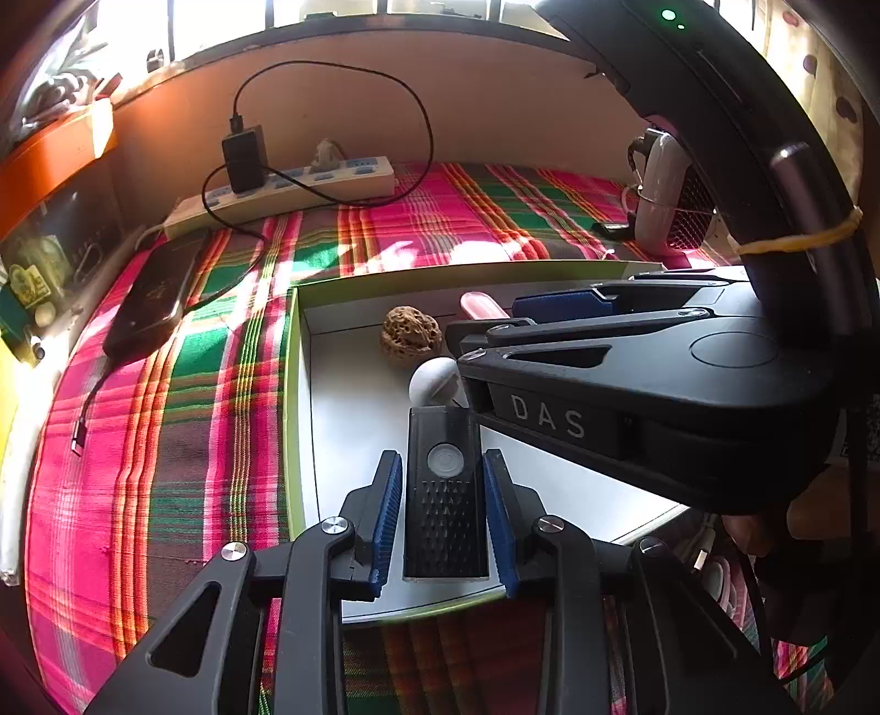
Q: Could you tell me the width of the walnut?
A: 1.1 in.
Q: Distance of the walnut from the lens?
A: 5.9 in.
